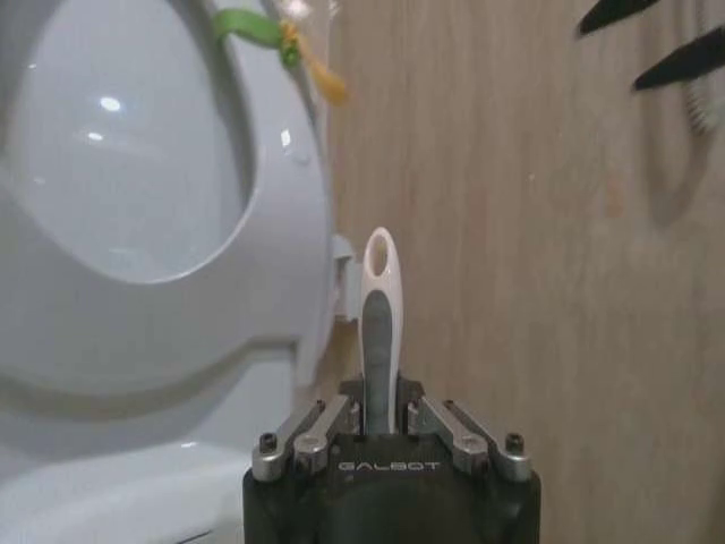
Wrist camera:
Which sits closer to the camera, the point at column 335, row 44 or the point at column 163, row 79, in this frame?
point at column 163, row 79
Answer this for the image: the point at column 203, row 130 closer to the camera than the point at column 511, row 215?
yes
When you look at this photo, can you tell me which of the two, the point at column 461, row 239 or the point at column 569, row 400, is positioned farther away from the camera that took it?
point at column 461, row 239
I want to know how far the point at column 19, row 224 is from the camera. Measure in centimeters. A rough figure will do. Just the number.
24
Estimate how far the point at column 461, row 239 lies from the point at column 335, row 44 in the physical scene. Measure in centimeters. A rough figure will do. Just the number.
57
Taking depth into account, what's the distance between the point at column 19, row 224 and the point at column 203, row 130? Measure in centimeters. A rough figure will do. Just the number.
20
what is distance between the point at column 569, row 400 and the point at column 511, row 215
Measure in centimeters. A rough figure will do. Just the number.
23
